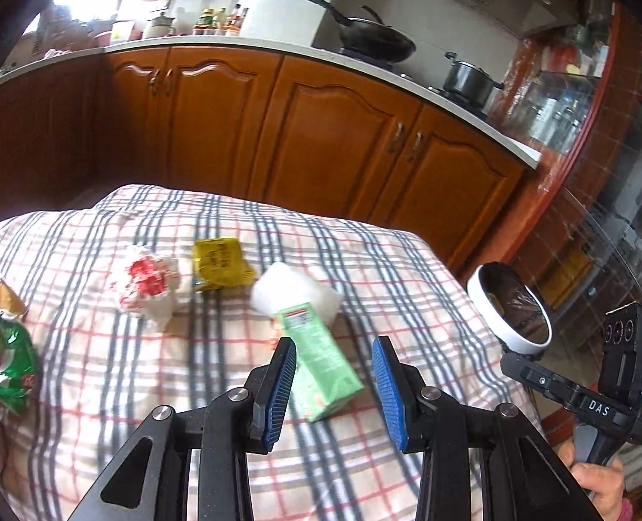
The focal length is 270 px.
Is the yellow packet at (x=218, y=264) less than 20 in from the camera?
yes
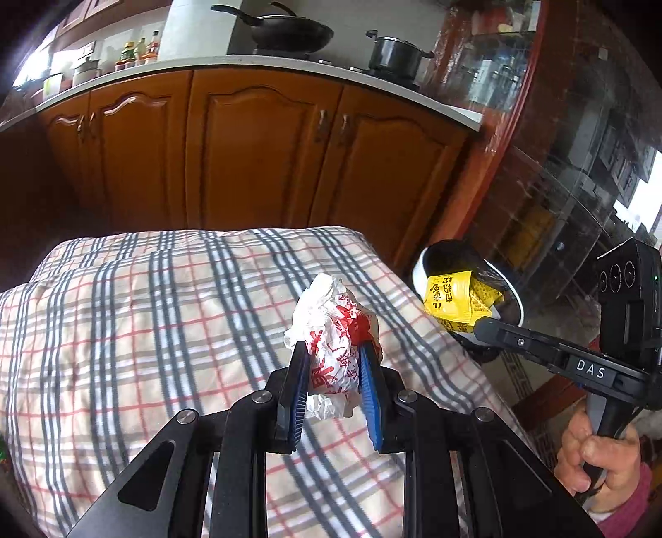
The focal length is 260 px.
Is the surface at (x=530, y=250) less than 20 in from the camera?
no
